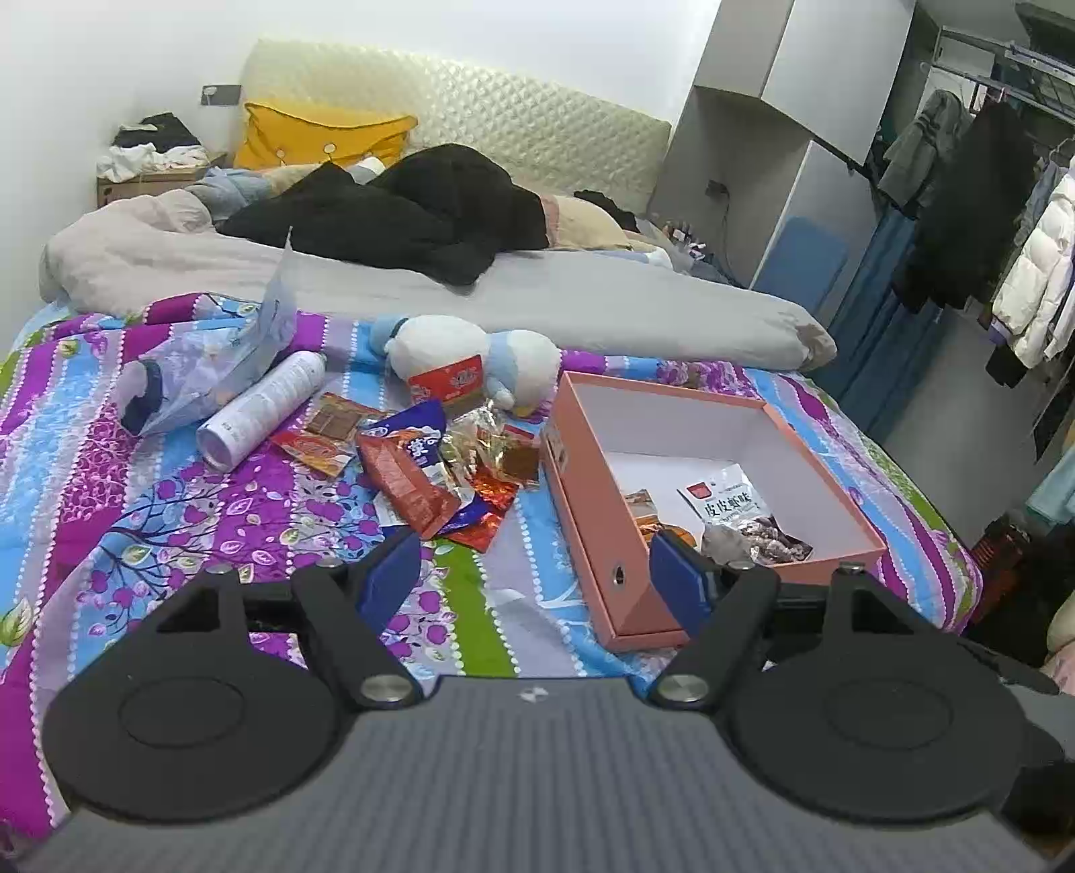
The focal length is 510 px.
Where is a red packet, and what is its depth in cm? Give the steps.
Pixel: (457, 380)
Endpoints: (411, 395), (482, 372)
Apparent span = sqrt((482 - 411)**2 + (395 - 372)**2) = 75 px
True span ~ 9.6 cm
Depth = focal length * true span / apparent span = 510 * 9.6 / 75 = 65.3 cm
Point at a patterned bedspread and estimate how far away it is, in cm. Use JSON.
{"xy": [117, 508], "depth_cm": 36.2}
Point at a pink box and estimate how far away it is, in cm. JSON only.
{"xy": [673, 452], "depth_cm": 71.5}
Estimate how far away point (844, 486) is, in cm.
79.0
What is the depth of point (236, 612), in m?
0.073
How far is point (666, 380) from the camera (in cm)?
85.9
